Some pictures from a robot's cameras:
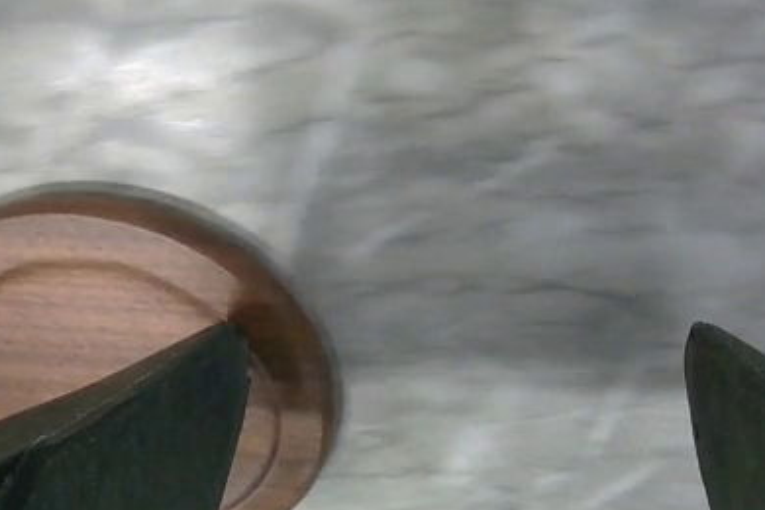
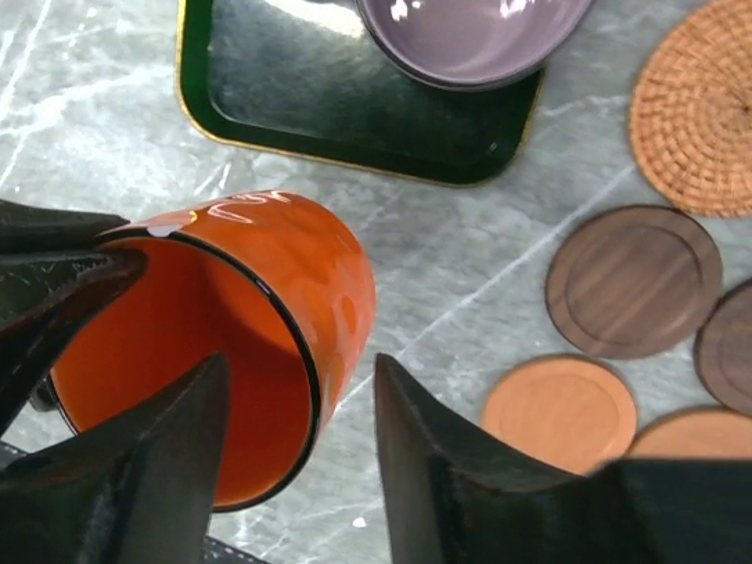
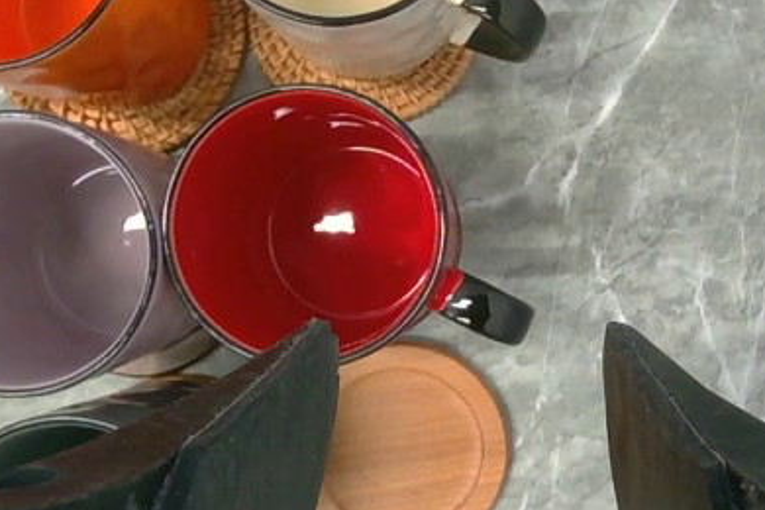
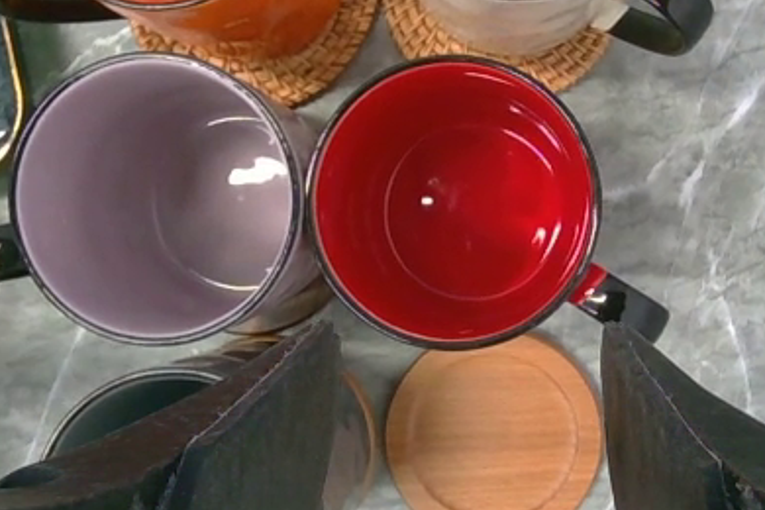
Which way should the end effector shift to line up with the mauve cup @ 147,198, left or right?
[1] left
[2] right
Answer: [1]
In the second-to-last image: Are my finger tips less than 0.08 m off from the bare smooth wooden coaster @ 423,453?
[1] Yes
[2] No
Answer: [2]
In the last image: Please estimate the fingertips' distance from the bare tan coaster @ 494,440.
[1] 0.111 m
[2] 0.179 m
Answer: [2]
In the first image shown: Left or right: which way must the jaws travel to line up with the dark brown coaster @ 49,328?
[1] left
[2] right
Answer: [1]
